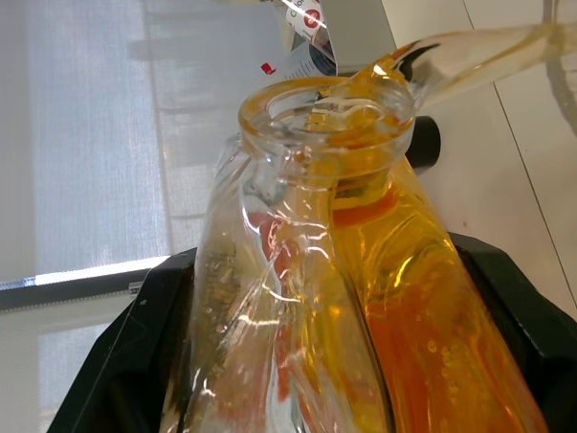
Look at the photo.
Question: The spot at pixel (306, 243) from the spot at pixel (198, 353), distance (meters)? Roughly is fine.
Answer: Roughly 0.03m.

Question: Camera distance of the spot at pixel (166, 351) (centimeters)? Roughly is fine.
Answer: Its depth is about 6cm.

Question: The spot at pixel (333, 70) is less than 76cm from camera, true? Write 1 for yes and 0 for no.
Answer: 1

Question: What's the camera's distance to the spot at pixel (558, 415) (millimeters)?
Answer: It's 63mm away.

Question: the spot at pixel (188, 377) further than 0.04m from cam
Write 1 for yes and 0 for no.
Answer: 1

